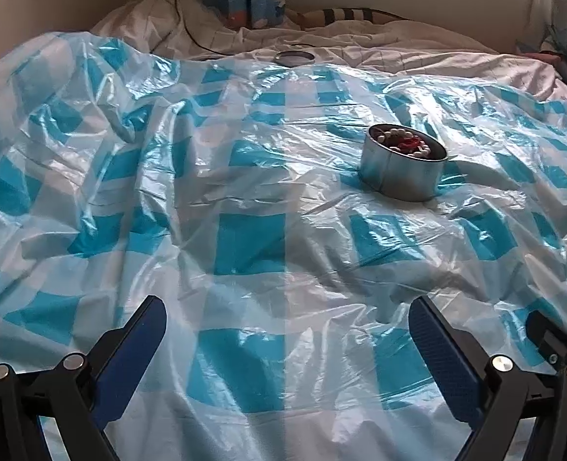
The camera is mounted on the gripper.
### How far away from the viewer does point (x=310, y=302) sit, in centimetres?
20.5 cm

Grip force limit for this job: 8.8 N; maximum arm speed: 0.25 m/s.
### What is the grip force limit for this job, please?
8.8 N

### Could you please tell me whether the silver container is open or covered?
The silver container is open at the top, with some small items visible inside.

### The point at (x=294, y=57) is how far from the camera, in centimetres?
66.6 cm

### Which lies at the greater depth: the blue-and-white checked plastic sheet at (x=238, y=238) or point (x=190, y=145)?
Point (x=190, y=145)

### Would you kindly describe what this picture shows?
Two dark gripper fingers are in the foreground above a crinkled, glossy blue-and-white sheet, with a silver cylindrical container holding small dark and reddish items towards the upper right and beige fabric behind.

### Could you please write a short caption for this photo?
A robot gripper reaches over a shiny checked sheet with a round container on it.

